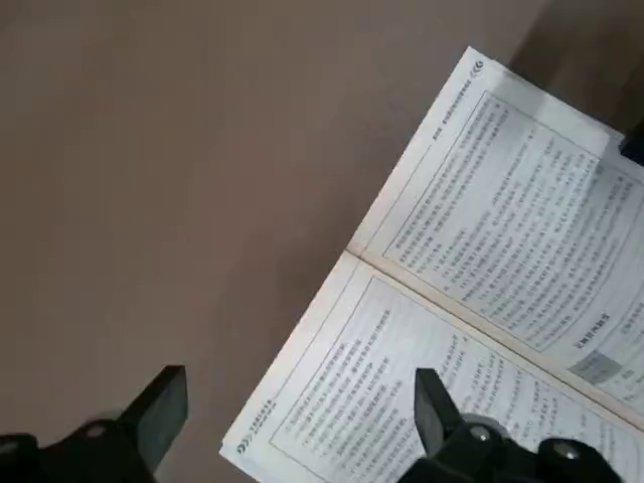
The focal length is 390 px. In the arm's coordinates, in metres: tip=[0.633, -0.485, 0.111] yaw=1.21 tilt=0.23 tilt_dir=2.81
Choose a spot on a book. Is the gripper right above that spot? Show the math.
Book: at (488, 271)
Spot straight below the gripper: (312, 347)
Gap right in the picture ~ 0.112 m
Gap up in the picture ~ 0.043 m
Picture right, in the arm's axes = (cos(yaw), sin(yaw)) = (cos(1.21), sin(1.21)) = (0.353, 0.936)
Picture up, in the arm's axes = (-sin(yaw), cos(yaw)) = (-0.936, 0.353)
Move = gap right * picture right + gap up * picture up = 0.112 * (0.353, 0.936) + 0.043 * (-0.936, 0.353) = (-0.001, 0.120) m
New position = tip + move = (0.633, -0.485) + (-0.001, 0.120) = (0.632, -0.365) m
Length of the move = sqrt((-0.001)**2 + 0.120**2) = 0.120 m
Lined up (within 0.02 m)? 0.120 >= 0.02, so no
